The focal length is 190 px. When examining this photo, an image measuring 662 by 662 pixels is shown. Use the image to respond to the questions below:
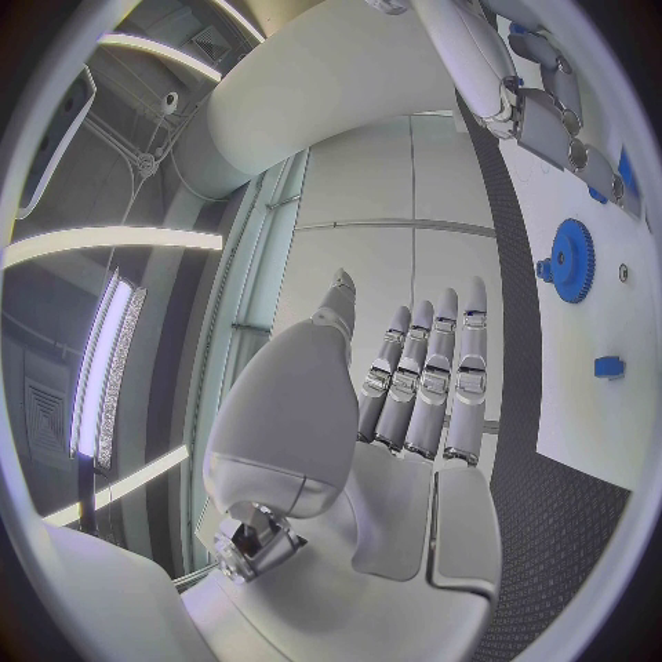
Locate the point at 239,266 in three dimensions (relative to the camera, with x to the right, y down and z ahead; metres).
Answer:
(-1.040, -0.595, 1.850)

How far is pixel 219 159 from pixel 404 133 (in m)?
1.49

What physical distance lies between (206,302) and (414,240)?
67.40 inches

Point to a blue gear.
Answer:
(570,257)

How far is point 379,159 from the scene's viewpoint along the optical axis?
1.12 m

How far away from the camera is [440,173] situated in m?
0.92

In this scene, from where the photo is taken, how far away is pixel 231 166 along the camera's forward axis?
1.23 metres

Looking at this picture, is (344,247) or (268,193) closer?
(344,247)

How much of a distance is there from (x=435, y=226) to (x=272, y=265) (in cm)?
154.6

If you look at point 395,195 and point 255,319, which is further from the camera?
point 255,319

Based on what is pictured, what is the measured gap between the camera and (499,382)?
26.79 inches

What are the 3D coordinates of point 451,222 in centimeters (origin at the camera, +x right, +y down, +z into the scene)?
(66.2, -50.6, 86.6)

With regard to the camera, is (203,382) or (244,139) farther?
(203,382)

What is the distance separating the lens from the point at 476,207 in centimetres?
80.8

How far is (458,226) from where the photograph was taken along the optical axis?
0.85 metres

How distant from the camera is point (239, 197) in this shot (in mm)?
1689

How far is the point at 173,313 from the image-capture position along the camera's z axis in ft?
4.50

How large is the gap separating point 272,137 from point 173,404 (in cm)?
211.0
